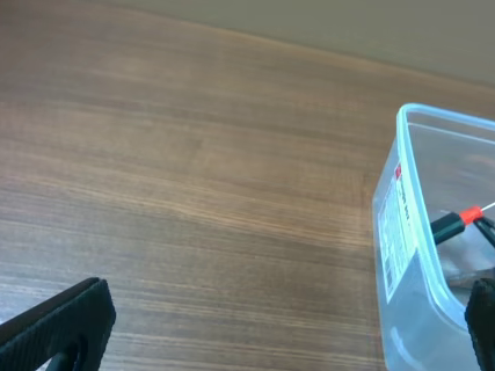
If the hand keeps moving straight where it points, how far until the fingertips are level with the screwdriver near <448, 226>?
17.6 cm
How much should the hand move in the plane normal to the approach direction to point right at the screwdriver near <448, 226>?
Right 12.4 cm and down 10.5 cm
